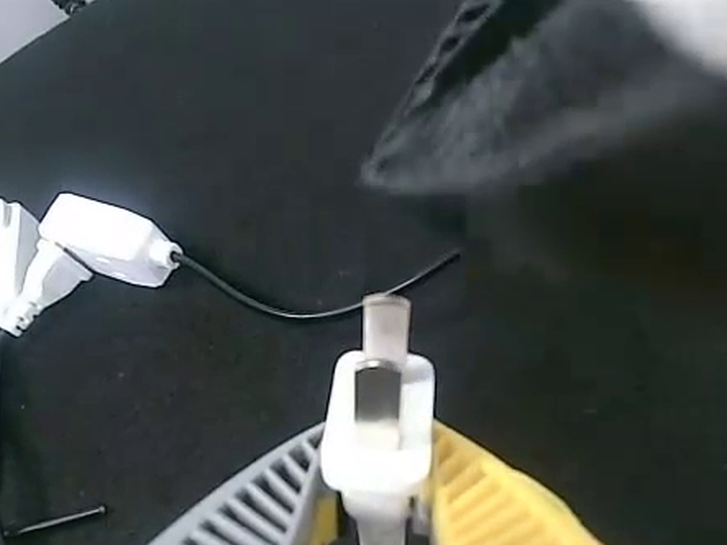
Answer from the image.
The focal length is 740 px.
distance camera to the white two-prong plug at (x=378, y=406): 11.3 cm
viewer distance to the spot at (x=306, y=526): 10.2 cm
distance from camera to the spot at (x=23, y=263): 31.4 cm
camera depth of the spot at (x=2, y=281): 30.7 cm
